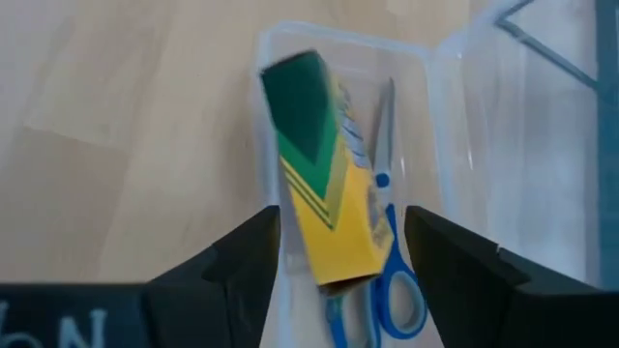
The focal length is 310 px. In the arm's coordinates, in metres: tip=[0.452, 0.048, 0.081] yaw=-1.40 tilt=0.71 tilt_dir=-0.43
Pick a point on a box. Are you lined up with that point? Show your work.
Box: pixel (320, 193)
Going straight down, the gripper lands at: (301, 229)
Gap right in the picture ~ 0.007 m
Gap up in the picture ~ 0.015 m
Picture right, in the arm's axes = (cos(yaw), sin(yaw)) = (cos(-1.40), sin(-1.40)) = (0.170, -0.985)
Picture up, in the arm's axes = (-sin(yaw), cos(yaw)) = (0.985, 0.170)
Move = gap right * picture right + gap up * picture up = 0.007 * (0.170, -0.985) + 0.015 * (0.985, 0.170) = (0.016, -0.004) m
Goal = tip + move = (0.452, 0.048) + (0.016, -0.004) = (0.468, 0.044) m
Distance to move = sqrt(0.016**2 + (-0.004)**2) = 0.016 m
Lined up (within 0.02 m)? 0.016 < 0.02, so yes
